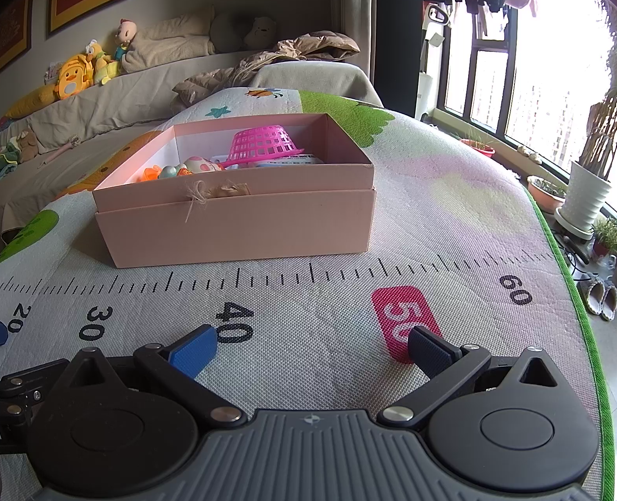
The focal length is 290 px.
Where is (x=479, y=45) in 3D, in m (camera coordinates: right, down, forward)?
(1.806, -2.207, 2.137)

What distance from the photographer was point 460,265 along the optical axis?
20.3 cm

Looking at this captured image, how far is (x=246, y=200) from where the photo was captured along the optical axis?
17.7cm

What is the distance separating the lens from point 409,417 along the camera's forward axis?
53 mm

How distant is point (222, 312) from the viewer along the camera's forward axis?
0.553 ft

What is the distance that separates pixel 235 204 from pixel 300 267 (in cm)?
6.2

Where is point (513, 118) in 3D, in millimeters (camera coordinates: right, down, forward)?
(1945, -1282, 2068)

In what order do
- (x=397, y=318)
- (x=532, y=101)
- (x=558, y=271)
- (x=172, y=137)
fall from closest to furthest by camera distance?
(x=397, y=318)
(x=558, y=271)
(x=172, y=137)
(x=532, y=101)

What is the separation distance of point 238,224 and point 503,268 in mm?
206

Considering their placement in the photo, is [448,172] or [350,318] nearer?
[350,318]

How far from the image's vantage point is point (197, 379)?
131 millimetres

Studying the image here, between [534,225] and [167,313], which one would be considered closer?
[167,313]

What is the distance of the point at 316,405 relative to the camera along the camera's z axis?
0.402ft

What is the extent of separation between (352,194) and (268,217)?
0.055 metres

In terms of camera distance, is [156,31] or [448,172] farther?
[156,31]

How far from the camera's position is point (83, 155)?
0.789 meters

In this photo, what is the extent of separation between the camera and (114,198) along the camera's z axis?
164 mm

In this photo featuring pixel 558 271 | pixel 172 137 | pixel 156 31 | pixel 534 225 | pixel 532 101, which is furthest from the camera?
pixel 532 101

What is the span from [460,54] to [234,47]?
2951 millimetres

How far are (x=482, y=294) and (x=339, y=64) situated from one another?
647 millimetres

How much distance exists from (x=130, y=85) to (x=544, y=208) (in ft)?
8.086

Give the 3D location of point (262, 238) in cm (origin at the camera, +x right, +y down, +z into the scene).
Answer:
(-3.1, -0.8, 19.5)

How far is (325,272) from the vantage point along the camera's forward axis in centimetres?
19.7
